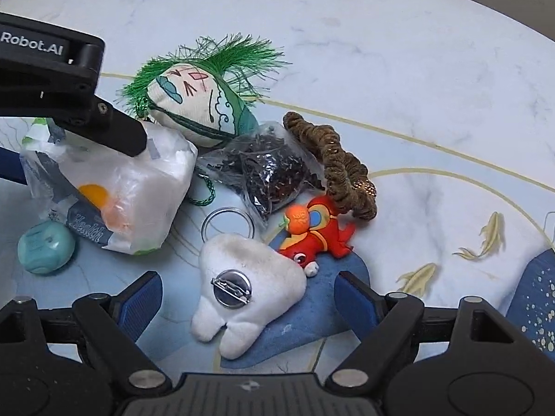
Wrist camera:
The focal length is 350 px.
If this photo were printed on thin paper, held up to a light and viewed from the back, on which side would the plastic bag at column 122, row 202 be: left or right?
right
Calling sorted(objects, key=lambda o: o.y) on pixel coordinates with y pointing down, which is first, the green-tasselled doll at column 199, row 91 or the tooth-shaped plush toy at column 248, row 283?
the green-tasselled doll
